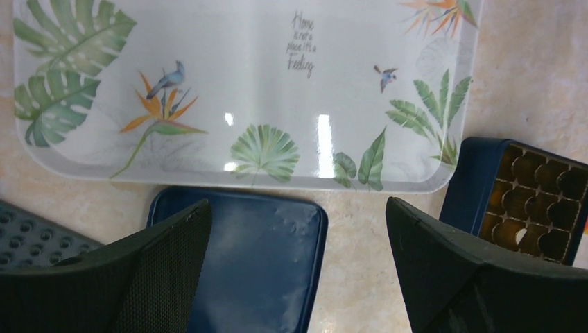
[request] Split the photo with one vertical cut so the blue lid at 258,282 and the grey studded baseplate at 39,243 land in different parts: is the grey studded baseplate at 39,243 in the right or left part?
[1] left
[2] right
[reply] [1] left
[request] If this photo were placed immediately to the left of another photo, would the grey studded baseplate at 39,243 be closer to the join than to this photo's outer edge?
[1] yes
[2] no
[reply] [2] no
